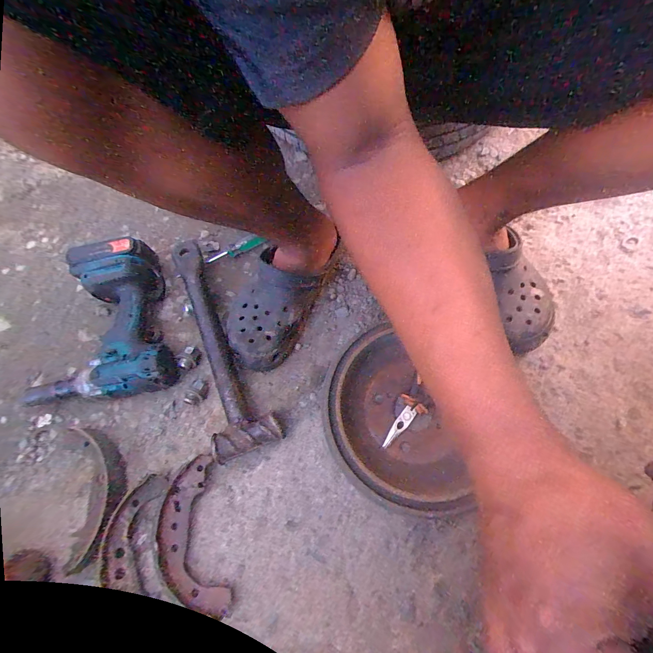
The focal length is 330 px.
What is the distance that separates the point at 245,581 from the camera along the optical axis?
0.397 metres

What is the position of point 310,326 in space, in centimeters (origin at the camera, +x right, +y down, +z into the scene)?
(-2.5, 0.0, 52.8)

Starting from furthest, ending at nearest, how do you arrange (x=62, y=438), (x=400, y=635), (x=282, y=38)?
(x=62, y=438), (x=400, y=635), (x=282, y=38)

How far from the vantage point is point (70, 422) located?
486 mm

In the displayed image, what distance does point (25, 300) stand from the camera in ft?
1.854

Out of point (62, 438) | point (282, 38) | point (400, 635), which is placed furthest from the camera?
point (62, 438)

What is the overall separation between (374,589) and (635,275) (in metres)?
0.595

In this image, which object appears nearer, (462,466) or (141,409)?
(462,466)

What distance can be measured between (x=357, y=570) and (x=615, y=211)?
684 mm

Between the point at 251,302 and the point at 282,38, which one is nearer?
the point at 282,38

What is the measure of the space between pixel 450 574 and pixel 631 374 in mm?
370

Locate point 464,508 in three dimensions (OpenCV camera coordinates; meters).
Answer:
(0.151, 0.198, 0.364)

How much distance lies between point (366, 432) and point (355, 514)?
0.101 m

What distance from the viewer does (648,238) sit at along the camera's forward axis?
54.4 centimetres

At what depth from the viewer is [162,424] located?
1.588 ft

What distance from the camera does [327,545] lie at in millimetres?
413

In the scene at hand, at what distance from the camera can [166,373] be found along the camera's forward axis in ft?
1.563

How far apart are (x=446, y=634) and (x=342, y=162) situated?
0.501 meters

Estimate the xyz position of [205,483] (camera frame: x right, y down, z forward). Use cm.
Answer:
(-15.7, 20.4, 43.4)

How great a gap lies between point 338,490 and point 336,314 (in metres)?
0.252

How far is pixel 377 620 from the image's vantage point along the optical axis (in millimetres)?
383

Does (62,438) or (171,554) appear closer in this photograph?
(171,554)

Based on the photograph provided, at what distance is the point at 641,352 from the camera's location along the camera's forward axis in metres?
0.483
